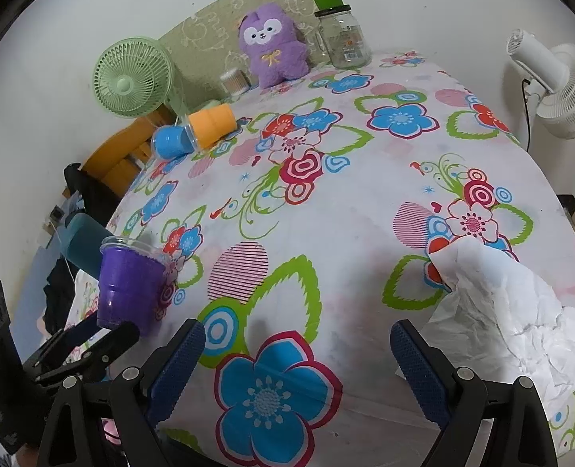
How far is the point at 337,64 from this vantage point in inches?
15.97

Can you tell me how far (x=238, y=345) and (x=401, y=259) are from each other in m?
0.122

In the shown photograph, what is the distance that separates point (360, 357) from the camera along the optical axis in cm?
11.6

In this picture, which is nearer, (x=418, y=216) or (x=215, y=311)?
(x=418, y=216)

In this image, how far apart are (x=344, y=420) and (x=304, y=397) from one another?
0.026m

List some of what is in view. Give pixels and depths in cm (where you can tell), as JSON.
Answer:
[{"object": "cup", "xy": [127, 285], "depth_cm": 16.9}, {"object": "crumpled white tissue", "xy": [505, 301]}, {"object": "white fan", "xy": [561, 90]}]

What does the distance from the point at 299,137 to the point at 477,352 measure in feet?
0.907

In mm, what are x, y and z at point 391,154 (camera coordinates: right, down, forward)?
(94, -74, 201)

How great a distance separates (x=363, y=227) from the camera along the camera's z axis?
16.7 centimetres

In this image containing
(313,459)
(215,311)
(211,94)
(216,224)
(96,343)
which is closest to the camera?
(313,459)

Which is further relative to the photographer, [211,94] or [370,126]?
[211,94]

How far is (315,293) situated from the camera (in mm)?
153

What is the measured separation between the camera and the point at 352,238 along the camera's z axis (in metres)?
0.166

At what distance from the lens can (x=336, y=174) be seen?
212 millimetres

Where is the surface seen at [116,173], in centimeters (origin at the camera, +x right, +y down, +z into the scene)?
(-73.0, -27.5, 83.8)

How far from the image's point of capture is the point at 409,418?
0.276 feet

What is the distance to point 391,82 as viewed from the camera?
30.0 cm

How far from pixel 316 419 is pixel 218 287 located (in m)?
0.126
